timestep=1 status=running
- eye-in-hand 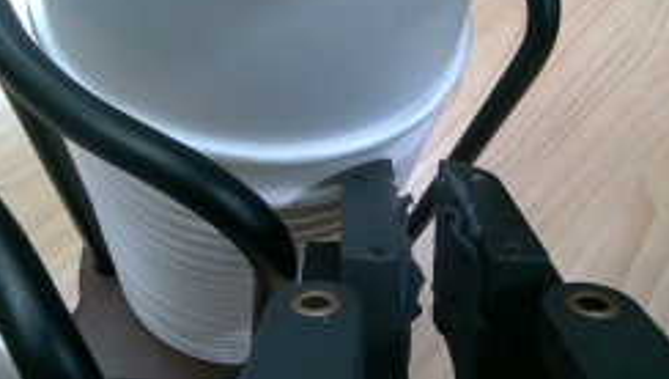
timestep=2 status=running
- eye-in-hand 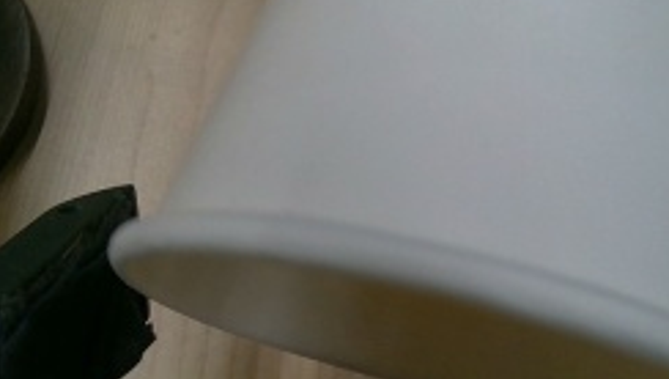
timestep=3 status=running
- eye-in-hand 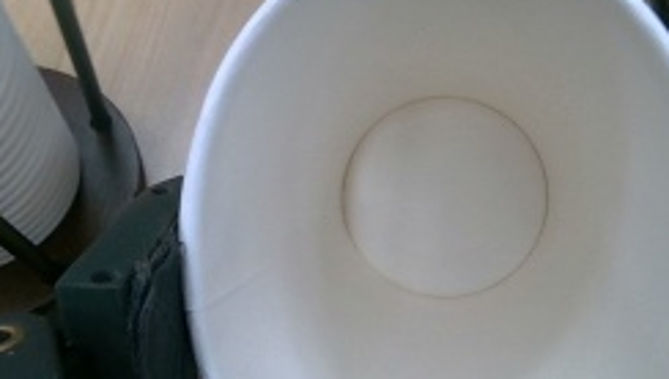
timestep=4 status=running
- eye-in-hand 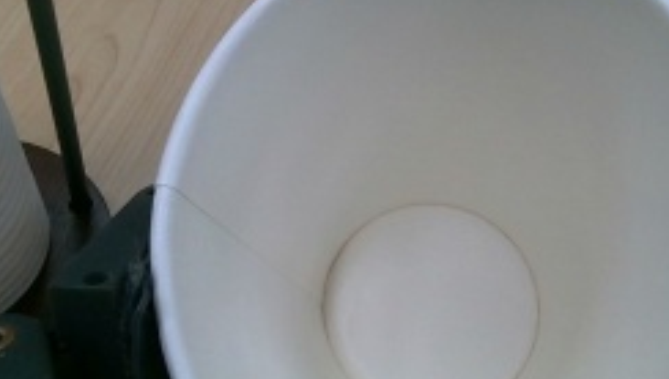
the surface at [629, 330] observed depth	0.078 m
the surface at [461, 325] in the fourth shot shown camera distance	0.114 m
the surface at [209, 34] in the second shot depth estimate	0.197 m
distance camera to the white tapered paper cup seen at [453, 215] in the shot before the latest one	0.117 m
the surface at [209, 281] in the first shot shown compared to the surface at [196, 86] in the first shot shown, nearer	the surface at [196, 86] in the first shot shown
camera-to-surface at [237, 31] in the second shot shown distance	0.198 m
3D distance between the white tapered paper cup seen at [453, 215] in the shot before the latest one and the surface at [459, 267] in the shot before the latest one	0.011 m
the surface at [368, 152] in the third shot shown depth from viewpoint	0.114 m
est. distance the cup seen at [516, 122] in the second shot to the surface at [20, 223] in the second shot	0.159 m
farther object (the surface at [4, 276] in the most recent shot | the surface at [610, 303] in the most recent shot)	the surface at [4, 276] in the most recent shot
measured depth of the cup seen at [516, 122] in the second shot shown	0.050 m
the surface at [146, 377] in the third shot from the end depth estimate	0.161 m
